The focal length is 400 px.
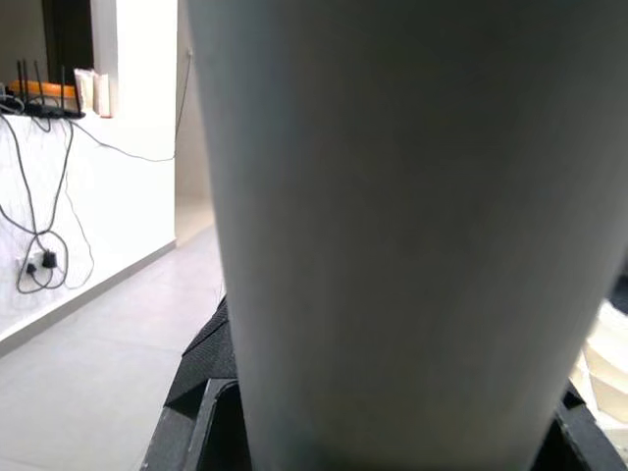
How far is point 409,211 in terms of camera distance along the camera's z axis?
43 millimetres

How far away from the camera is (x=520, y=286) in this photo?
0.152 feet

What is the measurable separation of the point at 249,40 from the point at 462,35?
0.02 metres

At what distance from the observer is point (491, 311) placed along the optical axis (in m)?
0.05

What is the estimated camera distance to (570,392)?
0.222 ft

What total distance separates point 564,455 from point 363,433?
0.104 ft

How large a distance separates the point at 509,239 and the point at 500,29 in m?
0.02

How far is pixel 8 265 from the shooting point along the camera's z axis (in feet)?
4.30

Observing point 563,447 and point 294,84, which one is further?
point 563,447

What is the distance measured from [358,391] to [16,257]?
5.367 feet

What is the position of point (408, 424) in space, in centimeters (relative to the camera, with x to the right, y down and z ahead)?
(1.3, 2.7, 5.6)

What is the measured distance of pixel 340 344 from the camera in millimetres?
52

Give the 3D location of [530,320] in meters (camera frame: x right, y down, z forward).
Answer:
(0.027, 0.011, 0.049)

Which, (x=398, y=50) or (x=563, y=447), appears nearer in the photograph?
(x=398, y=50)

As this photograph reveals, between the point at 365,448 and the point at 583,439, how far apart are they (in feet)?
0.11

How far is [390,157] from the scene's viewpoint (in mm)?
41

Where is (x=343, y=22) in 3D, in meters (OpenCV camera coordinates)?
(0.003, -0.020, 0.038)

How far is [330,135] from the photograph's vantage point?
42 mm

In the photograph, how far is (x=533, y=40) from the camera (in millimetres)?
37

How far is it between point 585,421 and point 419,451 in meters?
0.03
